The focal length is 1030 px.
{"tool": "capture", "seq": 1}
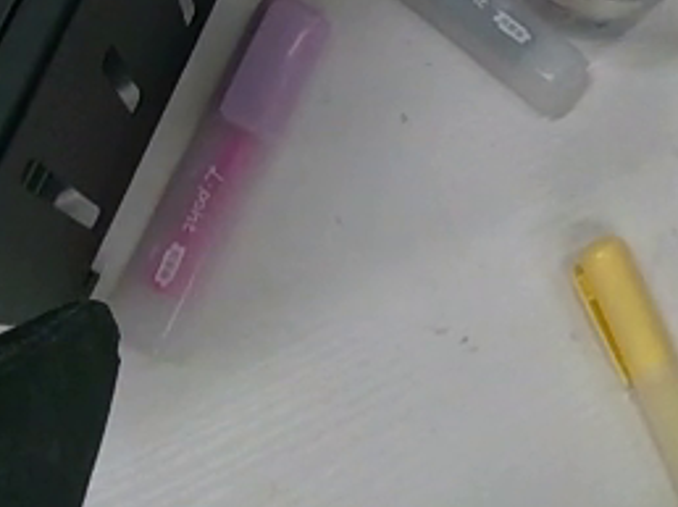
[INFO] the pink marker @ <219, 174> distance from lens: 0.311 metres
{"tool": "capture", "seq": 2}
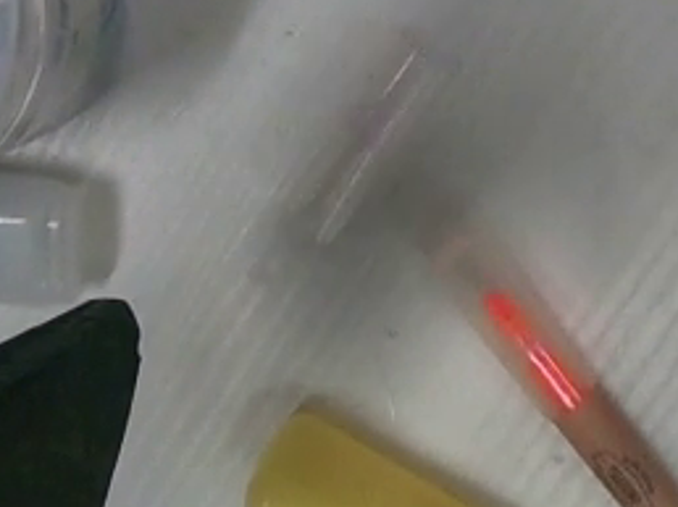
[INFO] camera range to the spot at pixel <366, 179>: 0.187 metres
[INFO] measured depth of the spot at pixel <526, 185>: 0.185 metres
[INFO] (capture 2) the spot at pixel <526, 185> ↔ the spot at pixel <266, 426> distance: 0.069 metres
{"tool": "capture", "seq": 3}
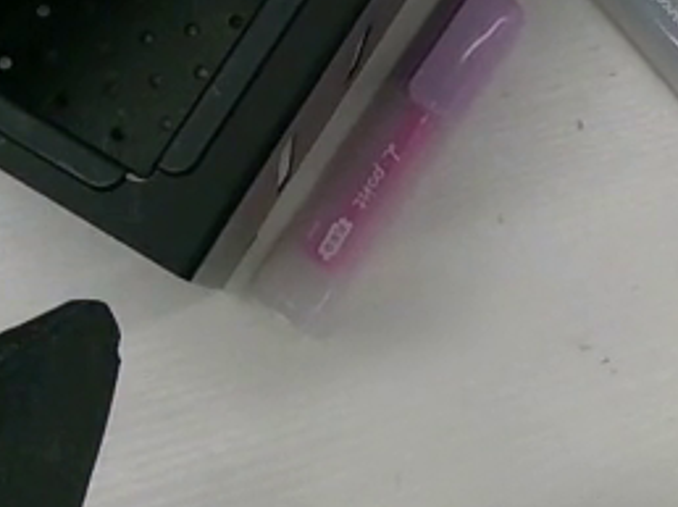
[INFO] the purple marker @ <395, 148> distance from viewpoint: 0.295 metres
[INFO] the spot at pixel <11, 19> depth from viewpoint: 0.279 metres
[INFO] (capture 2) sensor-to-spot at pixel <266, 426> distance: 0.204 metres
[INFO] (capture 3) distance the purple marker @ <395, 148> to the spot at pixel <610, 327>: 0.087 metres
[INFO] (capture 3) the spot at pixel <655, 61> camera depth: 0.310 metres
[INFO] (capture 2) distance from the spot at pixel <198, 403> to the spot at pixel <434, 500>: 0.049 metres
